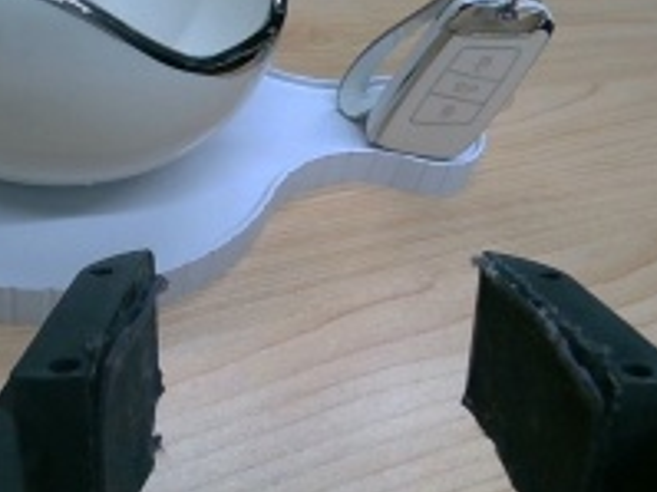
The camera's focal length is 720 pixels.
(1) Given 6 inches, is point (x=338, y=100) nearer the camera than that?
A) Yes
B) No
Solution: B
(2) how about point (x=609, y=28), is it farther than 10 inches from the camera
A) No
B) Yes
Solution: B
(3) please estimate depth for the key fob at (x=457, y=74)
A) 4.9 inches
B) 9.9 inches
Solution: B
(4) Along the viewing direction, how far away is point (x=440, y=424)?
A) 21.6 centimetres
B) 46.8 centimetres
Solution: A
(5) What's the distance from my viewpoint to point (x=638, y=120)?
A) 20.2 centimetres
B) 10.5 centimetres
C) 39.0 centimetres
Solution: C
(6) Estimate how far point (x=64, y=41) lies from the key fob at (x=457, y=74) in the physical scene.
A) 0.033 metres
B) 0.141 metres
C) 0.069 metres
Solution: B
